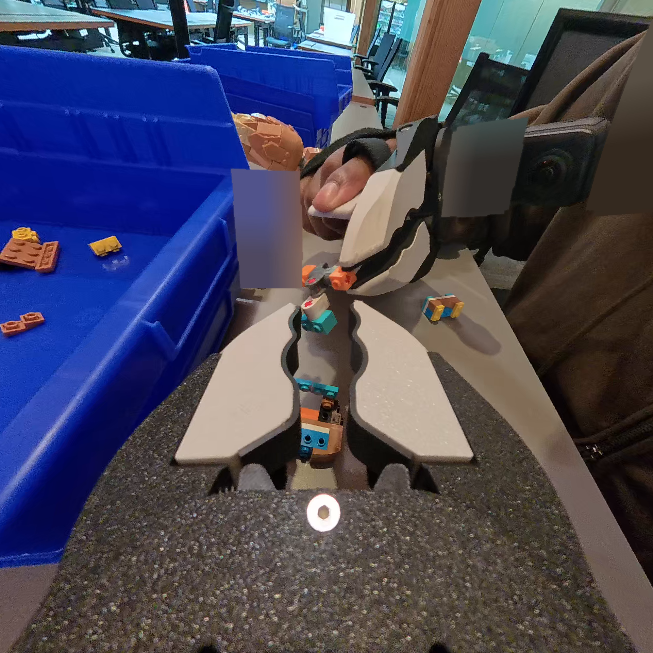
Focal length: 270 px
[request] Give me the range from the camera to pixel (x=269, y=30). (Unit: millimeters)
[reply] 4837 mm
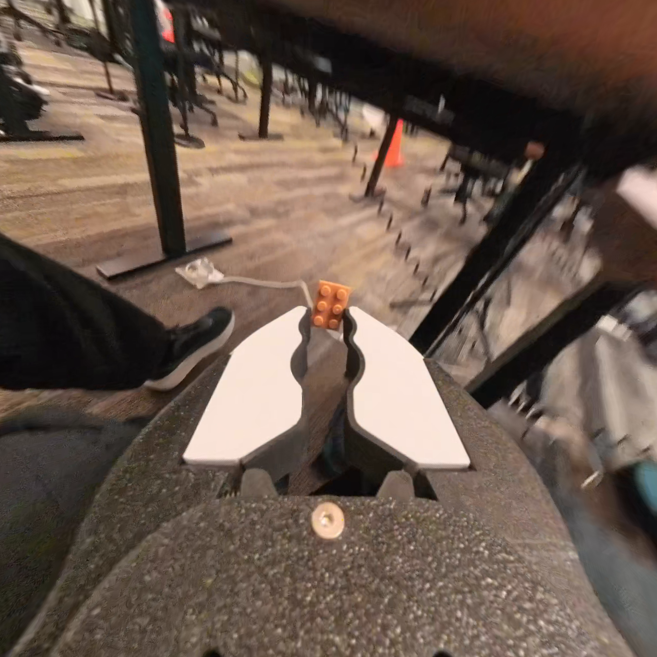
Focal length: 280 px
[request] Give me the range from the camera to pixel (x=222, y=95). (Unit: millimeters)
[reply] 3568 mm
